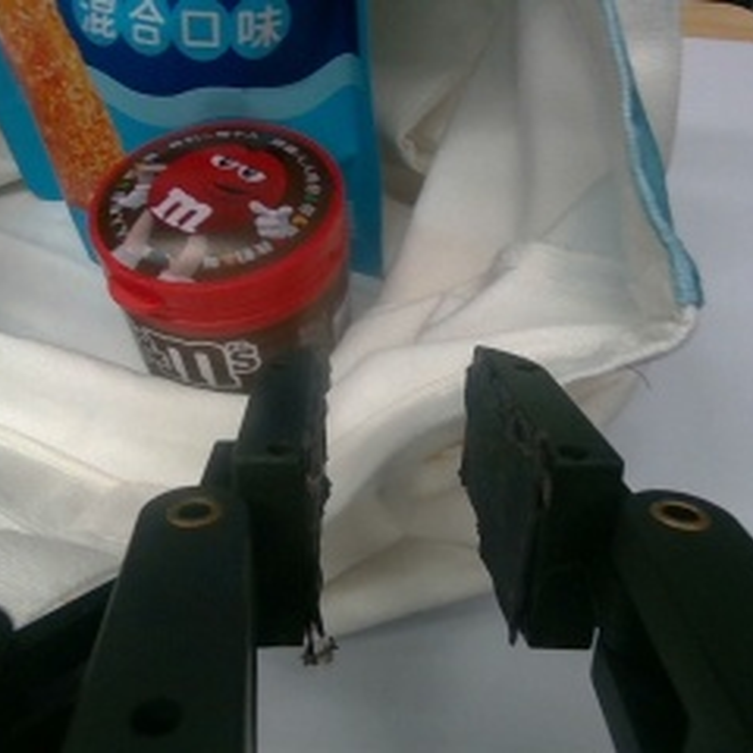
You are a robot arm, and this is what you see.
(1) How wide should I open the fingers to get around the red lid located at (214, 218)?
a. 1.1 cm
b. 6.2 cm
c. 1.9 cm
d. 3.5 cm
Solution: b. 6.2 cm
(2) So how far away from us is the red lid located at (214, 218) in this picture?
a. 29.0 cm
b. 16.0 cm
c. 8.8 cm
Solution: b. 16.0 cm
